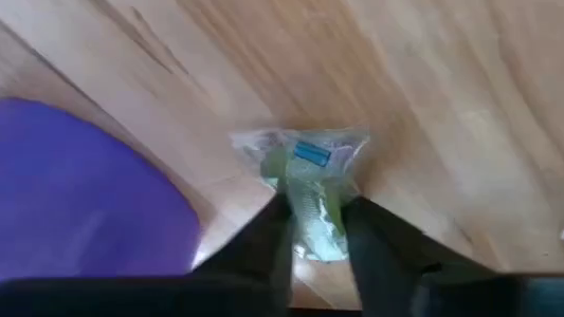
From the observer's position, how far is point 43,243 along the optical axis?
0.103 meters

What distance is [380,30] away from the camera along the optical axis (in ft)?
0.197

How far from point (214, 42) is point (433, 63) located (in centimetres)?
4.4

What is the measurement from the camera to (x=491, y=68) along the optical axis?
59 mm

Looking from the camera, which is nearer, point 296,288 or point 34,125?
point 34,125

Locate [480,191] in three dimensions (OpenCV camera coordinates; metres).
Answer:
(0.048, 0.008, 0.081)

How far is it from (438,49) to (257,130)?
46 mm

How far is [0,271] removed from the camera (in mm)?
93

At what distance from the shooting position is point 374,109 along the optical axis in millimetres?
73

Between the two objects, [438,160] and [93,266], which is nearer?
[438,160]

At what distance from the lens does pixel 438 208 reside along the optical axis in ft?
0.293

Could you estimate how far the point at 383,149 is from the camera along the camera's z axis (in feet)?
0.264

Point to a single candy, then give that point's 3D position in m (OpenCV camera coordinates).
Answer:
(311, 167), at (0.008, 0.002, 0.089)

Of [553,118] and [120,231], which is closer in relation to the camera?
[553,118]

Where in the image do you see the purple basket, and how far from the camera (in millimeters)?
(53, 199), 109 millimeters

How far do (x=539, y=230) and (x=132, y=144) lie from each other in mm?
118

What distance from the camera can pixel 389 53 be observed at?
0.206 ft

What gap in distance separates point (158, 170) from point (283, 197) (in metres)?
0.048

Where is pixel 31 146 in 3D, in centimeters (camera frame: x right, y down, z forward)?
(-8.0, -0.4, 11.0)
